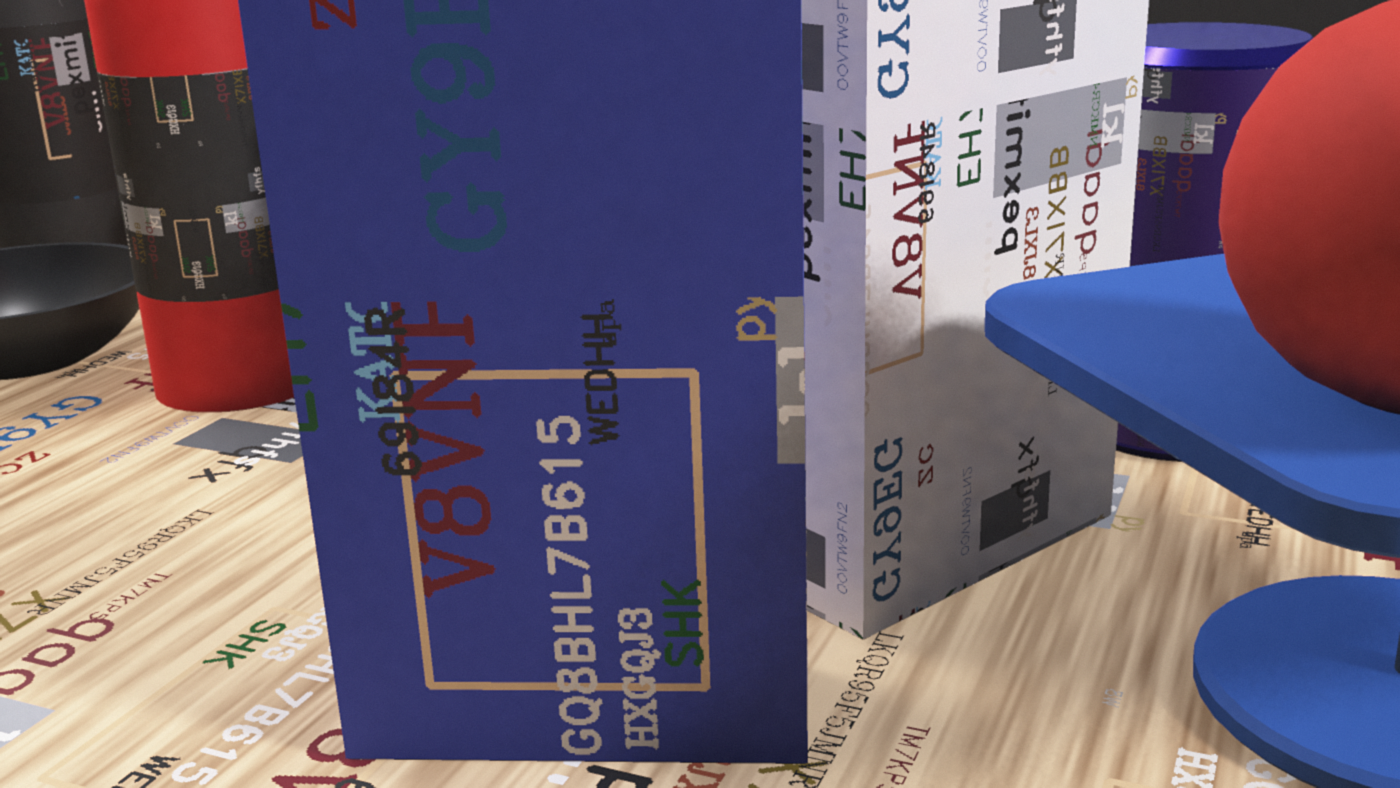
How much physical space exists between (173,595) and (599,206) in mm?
190

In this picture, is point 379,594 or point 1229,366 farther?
point 379,594

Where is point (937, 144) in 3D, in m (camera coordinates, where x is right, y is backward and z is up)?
(0.052, -0.323, 0.055)

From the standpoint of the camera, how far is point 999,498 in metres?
0.372

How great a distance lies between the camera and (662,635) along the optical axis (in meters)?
0.297

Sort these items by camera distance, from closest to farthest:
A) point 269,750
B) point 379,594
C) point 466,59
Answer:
point 466,59 < point 379,594 < point 269,750

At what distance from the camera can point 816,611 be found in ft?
1.187

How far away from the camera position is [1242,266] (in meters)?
0.243

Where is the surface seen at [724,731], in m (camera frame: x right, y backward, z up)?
(0.005, -0.304, -0.070)

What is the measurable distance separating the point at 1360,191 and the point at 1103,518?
20.0 centimetres

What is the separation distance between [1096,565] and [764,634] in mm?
126

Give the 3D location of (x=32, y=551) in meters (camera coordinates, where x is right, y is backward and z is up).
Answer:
(-0.187, -0.412, -0.044)

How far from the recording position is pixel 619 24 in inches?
9.99

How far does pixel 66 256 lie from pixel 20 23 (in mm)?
102

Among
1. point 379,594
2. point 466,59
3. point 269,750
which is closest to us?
point 466,59

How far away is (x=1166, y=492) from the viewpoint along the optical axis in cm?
42.3

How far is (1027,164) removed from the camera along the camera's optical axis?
34.5 cm

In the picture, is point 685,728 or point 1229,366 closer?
point 1229,366

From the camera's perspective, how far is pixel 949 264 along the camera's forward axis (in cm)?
33.6

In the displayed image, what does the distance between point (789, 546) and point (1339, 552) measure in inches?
7.07

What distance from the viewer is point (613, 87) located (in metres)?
0.258

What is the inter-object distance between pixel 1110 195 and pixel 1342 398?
124 millimetres
